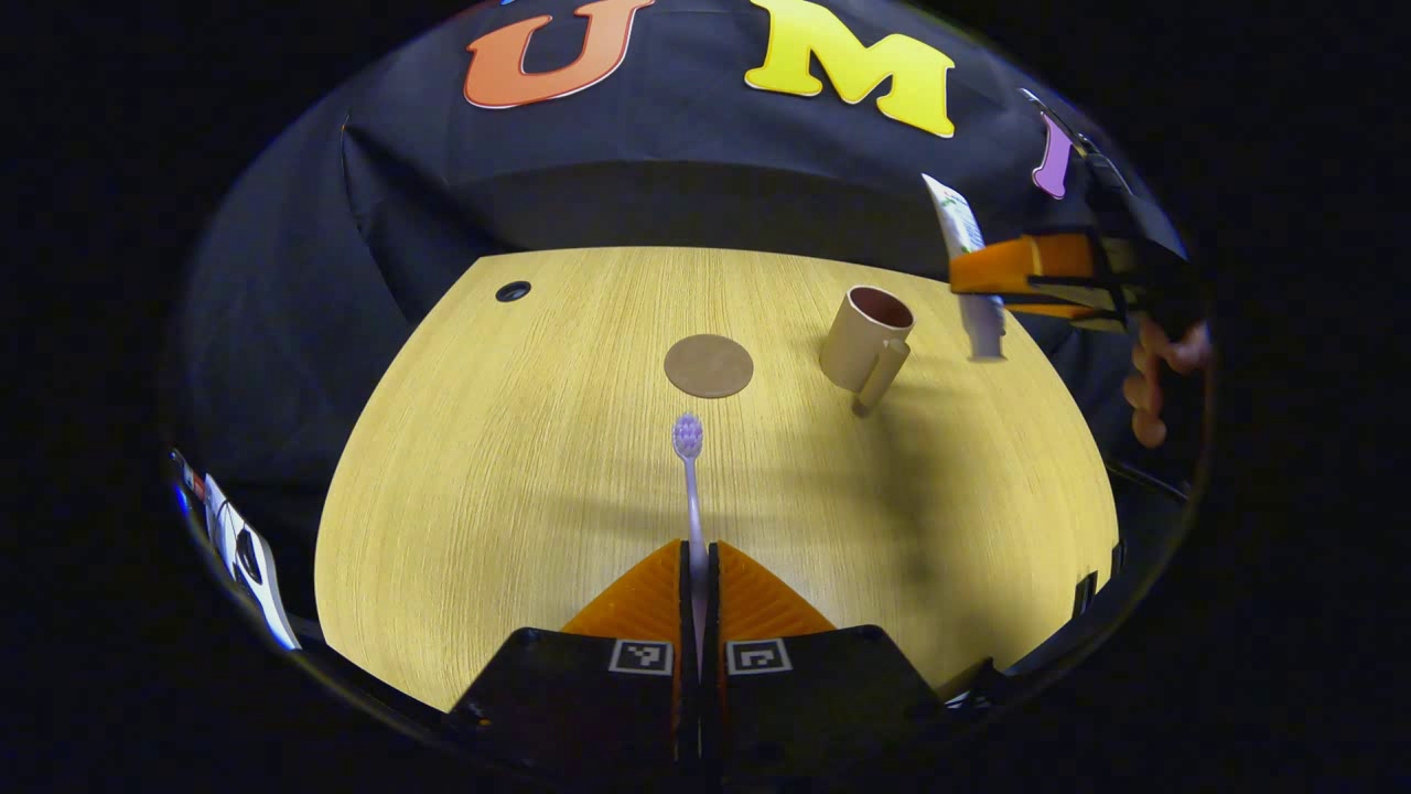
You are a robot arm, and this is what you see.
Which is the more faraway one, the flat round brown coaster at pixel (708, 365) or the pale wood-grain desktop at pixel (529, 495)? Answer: The flat round brown coaster.
